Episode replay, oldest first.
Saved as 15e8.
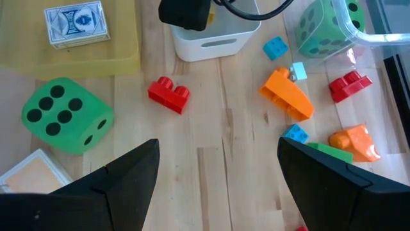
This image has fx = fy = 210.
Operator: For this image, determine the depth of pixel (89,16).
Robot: Seen from the camera, pixel (89,16) lies at a depth of 35.0 centimeters.
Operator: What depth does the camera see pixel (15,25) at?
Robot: Measured from the camera, pixel (15,25) is 31.9 centimeters away.
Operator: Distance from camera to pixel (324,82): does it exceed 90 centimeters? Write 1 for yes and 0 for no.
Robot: 0
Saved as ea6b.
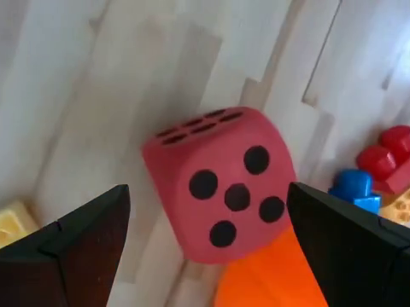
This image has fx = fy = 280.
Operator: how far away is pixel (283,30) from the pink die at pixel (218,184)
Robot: Measured point to point, the pink die at pixel (218,184) and pixel (283,30) are 15.7 centimeters apart.
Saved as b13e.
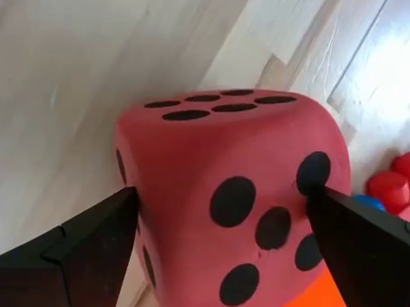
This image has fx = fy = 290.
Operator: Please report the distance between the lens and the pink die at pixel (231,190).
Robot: The depth at the pink die at pixel (231,190) is 8.3 centimeters.
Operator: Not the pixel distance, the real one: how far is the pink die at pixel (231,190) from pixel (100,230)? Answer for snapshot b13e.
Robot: In the real scene, the pink die at pixel (231,190) and pixel (100,230) are separated by 3.6 centimeters, point to point.
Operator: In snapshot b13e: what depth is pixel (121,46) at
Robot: Pixel (121,46) appears at a camera distance of 13.5 centimeters.
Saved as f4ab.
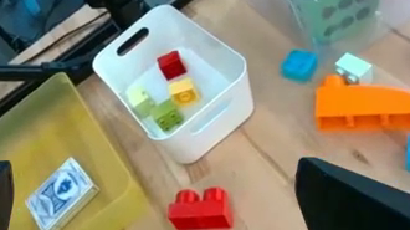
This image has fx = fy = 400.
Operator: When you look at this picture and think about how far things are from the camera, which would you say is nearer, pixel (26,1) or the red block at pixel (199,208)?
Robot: When pixel (26,1) and the red block at pixel (199,208) are compared by distance to the camera, the closer is the red block at pixel (199,208).
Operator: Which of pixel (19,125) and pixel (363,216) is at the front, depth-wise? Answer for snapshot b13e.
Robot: Between pixel (19,125) and pixel (363,216), the one more in the foreground is pixel (363,216).
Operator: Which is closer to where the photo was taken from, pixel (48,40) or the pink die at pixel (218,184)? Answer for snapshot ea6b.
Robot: Between pixel (48,40) and the pink die at pixel (218,184), the one more in the foreground is the pink die at pixel (218,184).
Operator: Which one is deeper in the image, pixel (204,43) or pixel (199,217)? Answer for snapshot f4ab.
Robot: Between pixel (199,217) and pixel (204,43), the greater distance from the camera belongs to pixel (204,43).
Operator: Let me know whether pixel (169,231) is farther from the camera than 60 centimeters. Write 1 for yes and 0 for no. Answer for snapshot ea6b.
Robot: 0
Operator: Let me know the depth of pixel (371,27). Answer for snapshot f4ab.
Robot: The depth at pixel (371,27) is 49.3 centimeters.
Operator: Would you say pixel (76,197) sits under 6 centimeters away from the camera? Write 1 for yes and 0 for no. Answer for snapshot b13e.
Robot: 0
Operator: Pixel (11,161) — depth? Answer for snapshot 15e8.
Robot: Relative to the camera, pixel (11,161) sits at a depth of 30.6 centimeters.
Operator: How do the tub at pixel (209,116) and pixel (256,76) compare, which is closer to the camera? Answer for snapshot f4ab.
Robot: Out of the tub at pixel (209,116) and pixel (256,76), closest to the camera is the tub at pixel (209,116).
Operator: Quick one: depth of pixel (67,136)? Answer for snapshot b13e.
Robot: Pixel (67,136) has a depth from the camera of 13.6 centimeters.
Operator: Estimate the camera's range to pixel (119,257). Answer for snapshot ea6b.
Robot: The camera is separated from pixel (119,257) by 9.3 centimeters.
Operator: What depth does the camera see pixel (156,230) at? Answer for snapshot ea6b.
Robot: The distance between the lens and pixel (156,230) is 23.0 centimeters.
